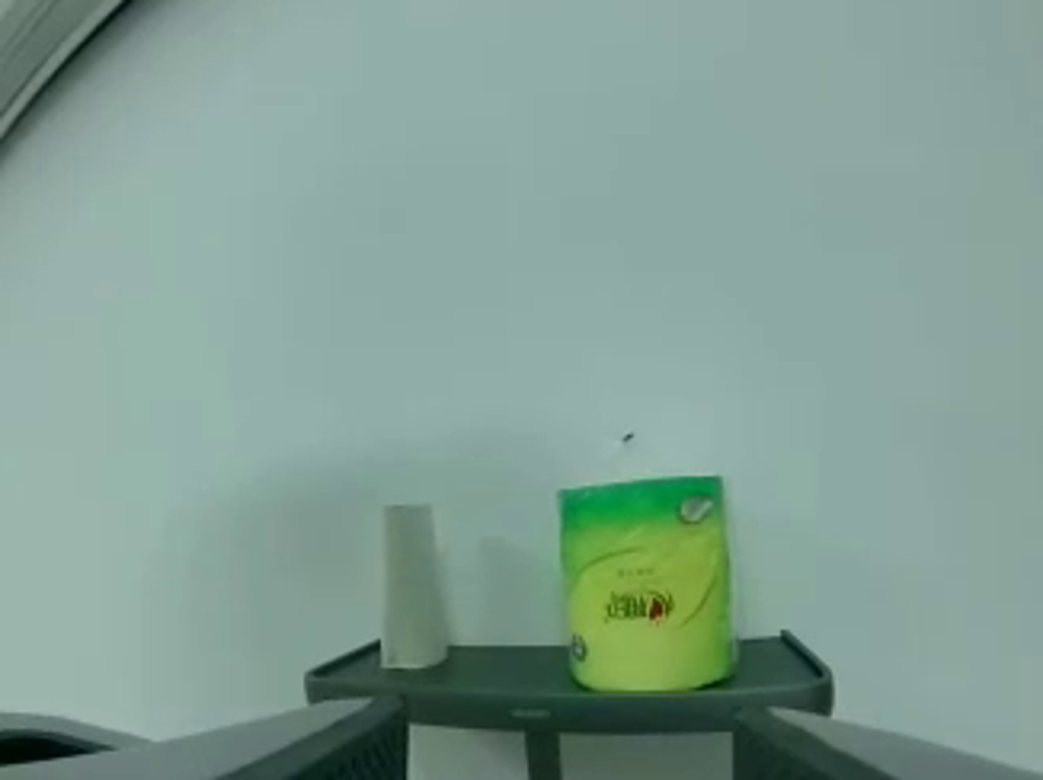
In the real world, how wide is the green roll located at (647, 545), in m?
About 0.080 meters across.
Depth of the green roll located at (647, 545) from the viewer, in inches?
About 8.7 inches from the camera.
